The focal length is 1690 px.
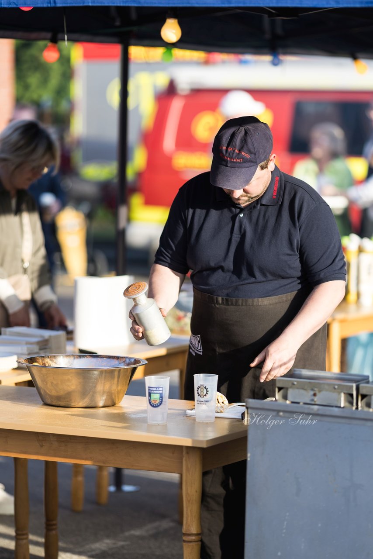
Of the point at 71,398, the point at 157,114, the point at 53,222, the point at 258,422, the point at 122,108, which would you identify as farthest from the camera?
the point at 157,114

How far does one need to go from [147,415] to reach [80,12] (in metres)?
4.09

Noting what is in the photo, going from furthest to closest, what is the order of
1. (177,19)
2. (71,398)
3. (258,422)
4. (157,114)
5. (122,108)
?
1. (157,114)
2. (122,108)
3. (177,19)
4. (71,398)
5. (258,422)

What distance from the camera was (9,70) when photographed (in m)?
21.7

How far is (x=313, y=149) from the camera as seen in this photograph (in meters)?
20.9

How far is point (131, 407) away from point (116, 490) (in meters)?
3.99

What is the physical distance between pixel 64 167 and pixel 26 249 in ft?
78.3

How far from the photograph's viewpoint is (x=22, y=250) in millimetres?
9078

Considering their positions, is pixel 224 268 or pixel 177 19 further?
pixel 177 19

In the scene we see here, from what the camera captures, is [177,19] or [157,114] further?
[157,114]

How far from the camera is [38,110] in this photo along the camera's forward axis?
120ft

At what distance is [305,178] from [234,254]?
13.4m

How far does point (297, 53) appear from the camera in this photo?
11180 millimetres

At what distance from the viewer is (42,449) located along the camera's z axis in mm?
5566

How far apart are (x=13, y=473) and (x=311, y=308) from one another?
4.73 m

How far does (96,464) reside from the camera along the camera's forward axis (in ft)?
17.9

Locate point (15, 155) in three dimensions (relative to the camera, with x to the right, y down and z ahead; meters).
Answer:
(-0.89, -0.64, 8.77)

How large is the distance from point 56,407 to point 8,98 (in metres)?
15.9

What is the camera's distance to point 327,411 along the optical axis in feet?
15.9

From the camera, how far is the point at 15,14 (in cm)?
903

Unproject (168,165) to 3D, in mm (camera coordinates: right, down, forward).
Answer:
(-266, -1674, 24766)

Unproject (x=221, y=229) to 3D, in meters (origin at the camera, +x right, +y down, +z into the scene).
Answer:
(0.14, -0.19, 6.53)

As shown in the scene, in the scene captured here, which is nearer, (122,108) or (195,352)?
(195,352)
